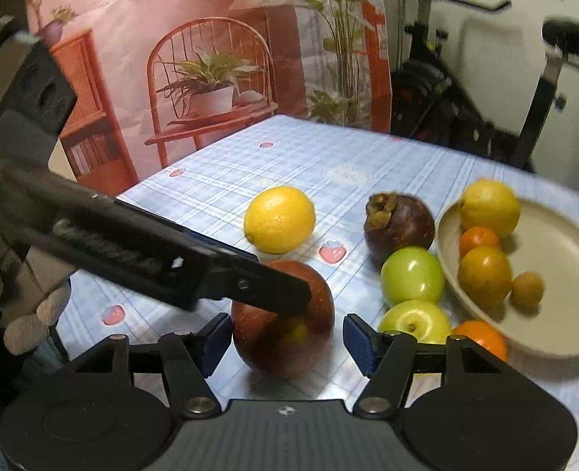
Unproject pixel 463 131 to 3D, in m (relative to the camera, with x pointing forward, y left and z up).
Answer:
(0.939, -0.658, 0.401)

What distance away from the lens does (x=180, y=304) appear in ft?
0.30

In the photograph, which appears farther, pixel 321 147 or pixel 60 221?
pixel 321 147

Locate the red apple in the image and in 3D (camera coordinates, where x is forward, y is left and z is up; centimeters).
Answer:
(284, 334), at (12.6, 0.2, -4.4)

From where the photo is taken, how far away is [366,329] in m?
0.11

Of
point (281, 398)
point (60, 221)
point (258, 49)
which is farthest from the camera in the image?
point (258, 49)

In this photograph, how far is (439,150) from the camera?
0.41 metres

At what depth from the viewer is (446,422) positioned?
45 millimetres

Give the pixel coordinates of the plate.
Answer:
[567, 238]

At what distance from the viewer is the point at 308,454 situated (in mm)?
42

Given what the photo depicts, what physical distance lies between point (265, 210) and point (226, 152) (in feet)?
0.99

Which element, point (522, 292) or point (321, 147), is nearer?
point (522, 292)

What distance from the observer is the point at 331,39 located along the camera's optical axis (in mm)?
880

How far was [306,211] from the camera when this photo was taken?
234 mm

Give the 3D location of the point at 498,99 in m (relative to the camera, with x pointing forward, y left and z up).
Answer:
(0.942, -0.893, 0.592)

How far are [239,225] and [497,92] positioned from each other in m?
1.28

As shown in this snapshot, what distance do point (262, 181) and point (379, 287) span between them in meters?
0.22

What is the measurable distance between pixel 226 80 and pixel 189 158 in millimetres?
490

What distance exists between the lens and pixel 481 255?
169mm
